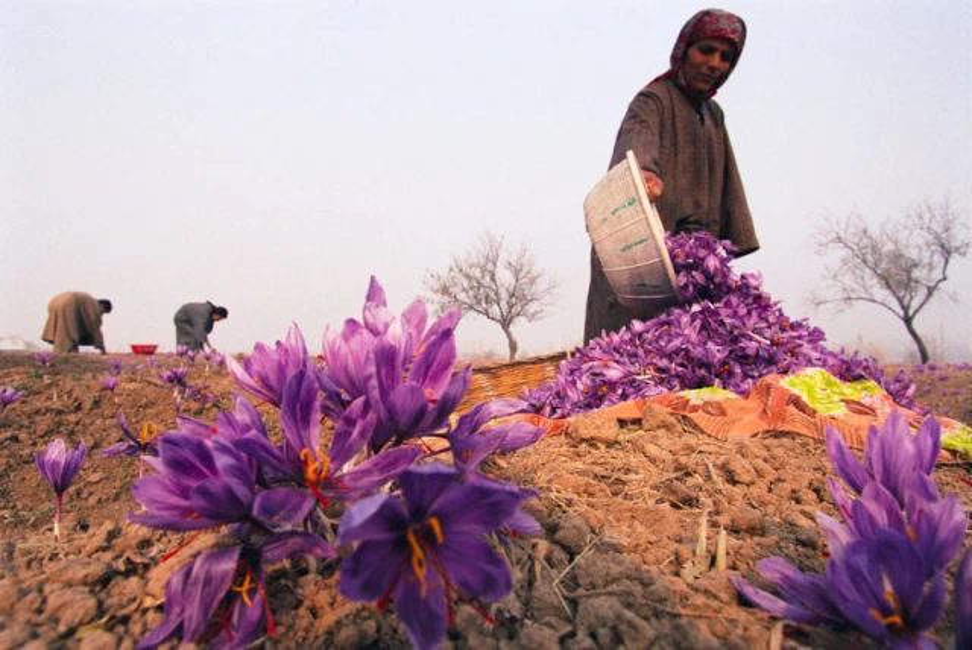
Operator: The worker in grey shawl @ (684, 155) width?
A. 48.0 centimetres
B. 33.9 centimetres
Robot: A.
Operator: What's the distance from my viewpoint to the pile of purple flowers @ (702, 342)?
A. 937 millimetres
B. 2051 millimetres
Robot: B.
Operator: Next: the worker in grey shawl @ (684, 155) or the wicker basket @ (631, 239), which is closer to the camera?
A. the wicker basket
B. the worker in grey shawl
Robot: A.
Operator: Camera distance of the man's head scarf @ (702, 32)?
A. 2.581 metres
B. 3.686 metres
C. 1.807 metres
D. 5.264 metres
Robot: A.
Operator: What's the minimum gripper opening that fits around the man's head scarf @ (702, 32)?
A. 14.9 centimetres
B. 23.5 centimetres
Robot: B.
